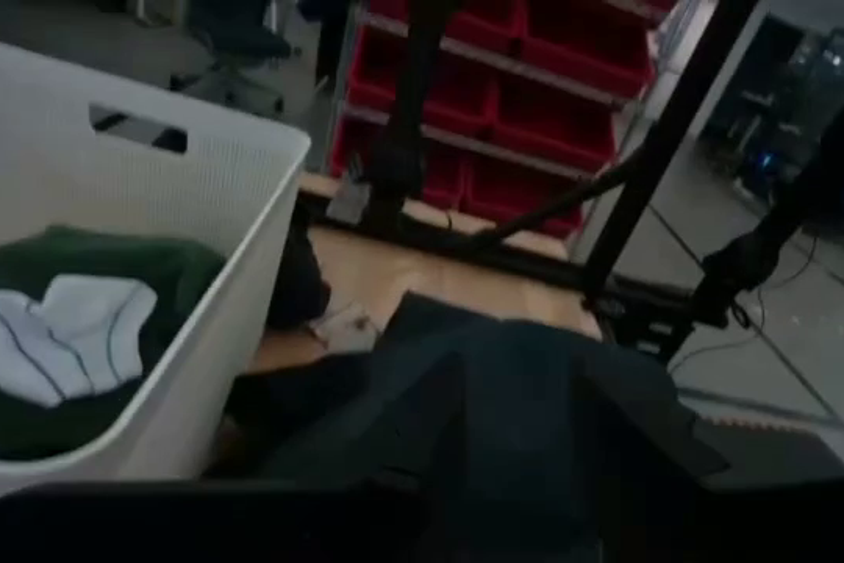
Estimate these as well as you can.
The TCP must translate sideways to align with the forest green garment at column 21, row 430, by 251 mm left.
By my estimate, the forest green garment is 265 mm from the camera.
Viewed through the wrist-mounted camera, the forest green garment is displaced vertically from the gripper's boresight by 107 mm down.
